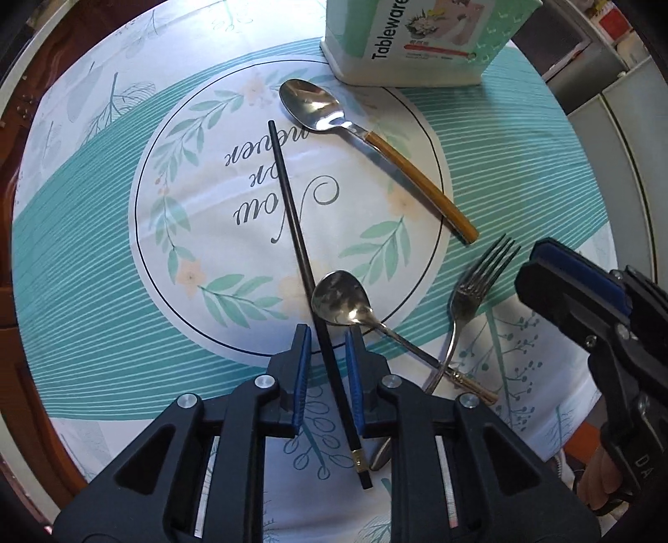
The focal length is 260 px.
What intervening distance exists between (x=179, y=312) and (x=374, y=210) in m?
0.12

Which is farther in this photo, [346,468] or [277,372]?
[346,468]

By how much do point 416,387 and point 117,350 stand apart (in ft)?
0.56

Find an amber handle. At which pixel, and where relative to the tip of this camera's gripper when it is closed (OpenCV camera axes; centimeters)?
(377, 143), offset (2.5, -9.8, -0.8)

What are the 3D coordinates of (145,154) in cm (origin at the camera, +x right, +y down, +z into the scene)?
(-11.8, -7.1, 12.3)

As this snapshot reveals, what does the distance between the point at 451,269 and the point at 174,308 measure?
0.15 m

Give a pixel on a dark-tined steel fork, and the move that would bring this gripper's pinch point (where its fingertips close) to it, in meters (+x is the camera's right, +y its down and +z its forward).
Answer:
(467, 301), offset (0.073, -0.016, -0.009)

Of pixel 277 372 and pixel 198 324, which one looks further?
pixel 198 324

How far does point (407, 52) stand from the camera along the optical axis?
9.9 centimetres

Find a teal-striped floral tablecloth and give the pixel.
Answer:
(104, 233)

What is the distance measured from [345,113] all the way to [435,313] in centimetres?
12.2

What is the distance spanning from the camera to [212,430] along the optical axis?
0.207 feet

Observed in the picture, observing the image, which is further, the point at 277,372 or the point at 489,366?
the point at 489,366

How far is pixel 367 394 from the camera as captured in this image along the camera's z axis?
0.07 meters

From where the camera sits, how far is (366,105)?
0.432 feet

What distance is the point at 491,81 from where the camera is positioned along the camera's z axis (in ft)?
0.46

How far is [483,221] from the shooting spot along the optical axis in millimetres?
132

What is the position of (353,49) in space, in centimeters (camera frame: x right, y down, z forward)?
(1.3, -11.1, 9.9)

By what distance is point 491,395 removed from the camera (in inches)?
4.79

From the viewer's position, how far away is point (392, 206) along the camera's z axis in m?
0.13
